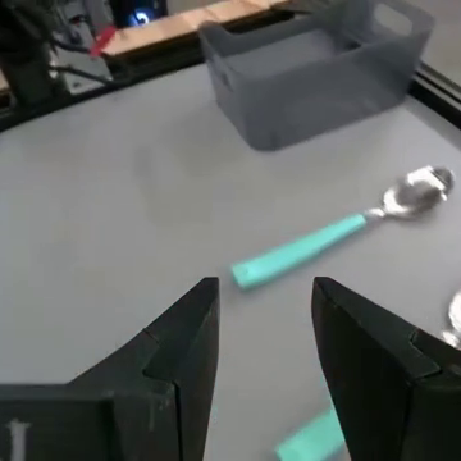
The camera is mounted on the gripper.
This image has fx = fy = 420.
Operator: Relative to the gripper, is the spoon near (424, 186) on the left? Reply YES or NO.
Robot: NO
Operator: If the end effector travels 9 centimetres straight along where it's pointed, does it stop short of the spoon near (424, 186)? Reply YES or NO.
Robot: YES
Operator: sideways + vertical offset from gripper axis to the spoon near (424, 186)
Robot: right 13.7 centimetres and down 2.8 centimetres
